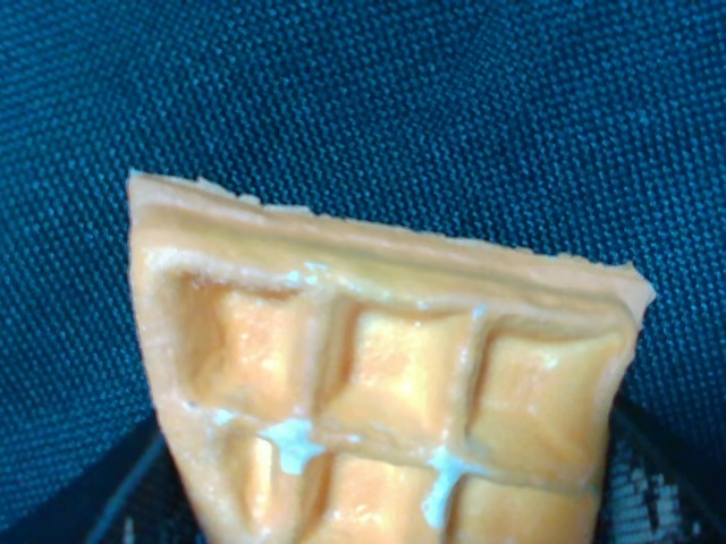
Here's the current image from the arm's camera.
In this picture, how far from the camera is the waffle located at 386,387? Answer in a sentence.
The depth is 10.0cm.

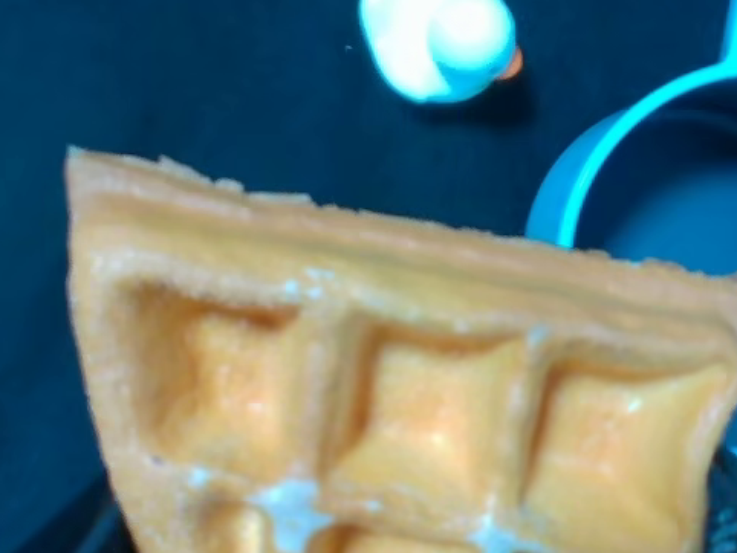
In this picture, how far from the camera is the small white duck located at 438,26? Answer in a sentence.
The depth is 28.1cm.

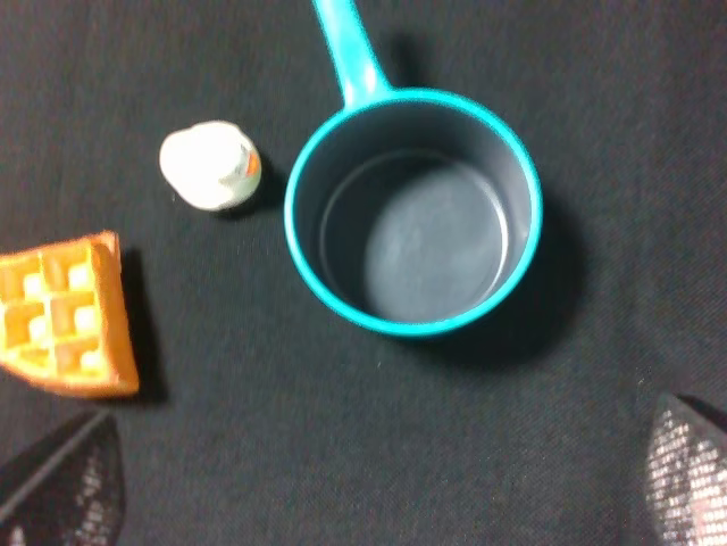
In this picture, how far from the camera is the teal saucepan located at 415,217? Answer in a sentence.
The depth is 35.7cm.

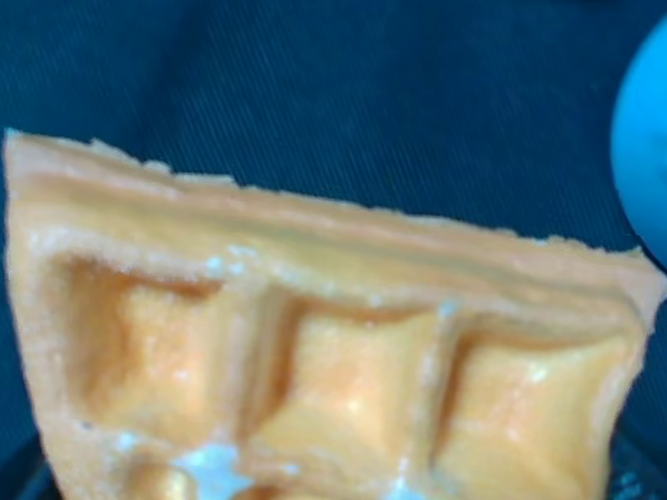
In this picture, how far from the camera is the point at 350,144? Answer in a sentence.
The depth is 27.2cm.

